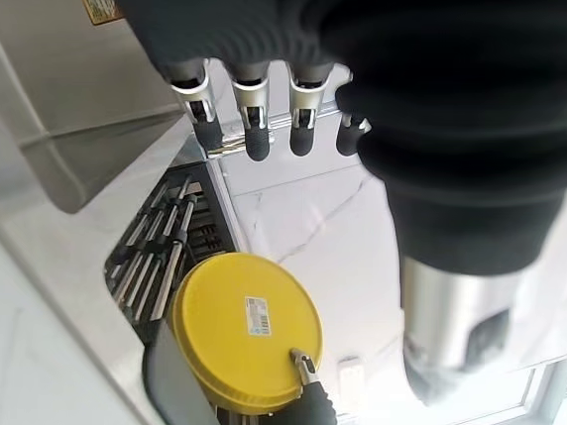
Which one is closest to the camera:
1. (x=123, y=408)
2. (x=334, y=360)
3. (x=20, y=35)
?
(x=123, y=408)

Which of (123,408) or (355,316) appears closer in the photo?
(123,408)

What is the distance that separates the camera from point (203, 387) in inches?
11.97

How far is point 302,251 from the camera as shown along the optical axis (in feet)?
2.27

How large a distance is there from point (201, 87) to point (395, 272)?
0.72 m

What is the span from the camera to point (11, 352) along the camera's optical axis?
0.08 metres

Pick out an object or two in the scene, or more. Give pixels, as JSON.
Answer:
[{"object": "yellow plate", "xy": [247, 347]}]

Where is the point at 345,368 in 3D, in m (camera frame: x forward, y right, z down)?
(0.855, 0.176, 0.440)

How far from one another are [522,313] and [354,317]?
0.49 meters

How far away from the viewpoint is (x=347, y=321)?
0.80 m

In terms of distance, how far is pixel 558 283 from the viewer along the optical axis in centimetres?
79.7

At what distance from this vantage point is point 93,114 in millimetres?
419

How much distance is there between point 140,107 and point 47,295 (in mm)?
390

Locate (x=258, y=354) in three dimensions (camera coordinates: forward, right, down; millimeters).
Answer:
(342, -28, 158)

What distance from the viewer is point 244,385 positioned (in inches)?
12.10

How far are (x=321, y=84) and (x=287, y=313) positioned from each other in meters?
0.33

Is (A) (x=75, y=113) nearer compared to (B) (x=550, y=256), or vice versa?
(A) (x=75, y=113)

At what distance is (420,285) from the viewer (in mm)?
64
